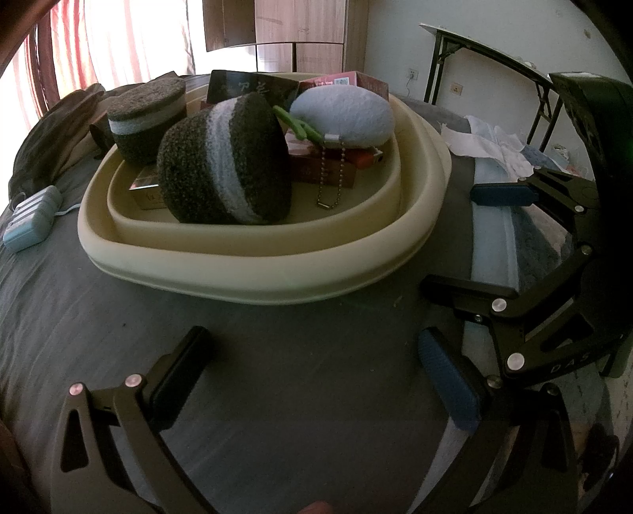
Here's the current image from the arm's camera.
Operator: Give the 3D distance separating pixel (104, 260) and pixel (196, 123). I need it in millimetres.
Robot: 84 mm
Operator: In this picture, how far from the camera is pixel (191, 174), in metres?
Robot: 0.097 m
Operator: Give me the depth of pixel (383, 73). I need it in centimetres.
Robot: 155.7 cm
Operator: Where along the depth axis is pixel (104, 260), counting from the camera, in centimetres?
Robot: 9.2 cm
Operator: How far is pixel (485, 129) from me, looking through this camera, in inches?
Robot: 9.5 in
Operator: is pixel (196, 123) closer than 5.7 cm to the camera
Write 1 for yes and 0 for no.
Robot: 0
